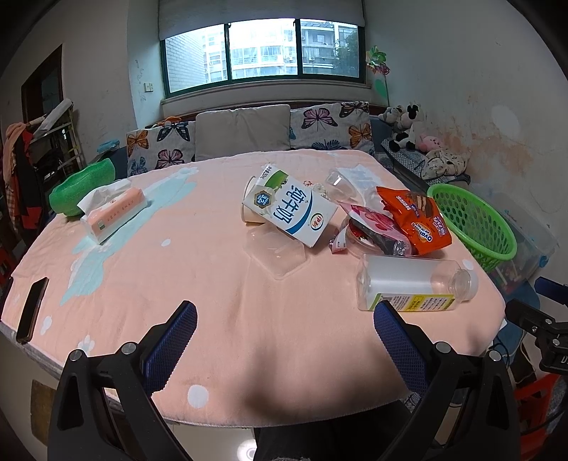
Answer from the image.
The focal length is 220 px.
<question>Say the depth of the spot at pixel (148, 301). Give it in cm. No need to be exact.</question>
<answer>Around 24 centimetres.</answer>
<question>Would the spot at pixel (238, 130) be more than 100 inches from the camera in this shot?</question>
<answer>No.</answer>
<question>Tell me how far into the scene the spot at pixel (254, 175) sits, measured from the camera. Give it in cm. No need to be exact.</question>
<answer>Roughly 53 centimetres.</answer>
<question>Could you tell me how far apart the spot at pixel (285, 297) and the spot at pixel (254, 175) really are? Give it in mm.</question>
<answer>About 375 millimetres, straight-line.</answer>
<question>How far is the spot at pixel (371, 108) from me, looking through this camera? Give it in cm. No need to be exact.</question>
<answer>I'd say 138 centimetres.</answer>
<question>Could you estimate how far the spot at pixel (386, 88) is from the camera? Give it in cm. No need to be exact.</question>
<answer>130 centimetres from the camera.</answer>
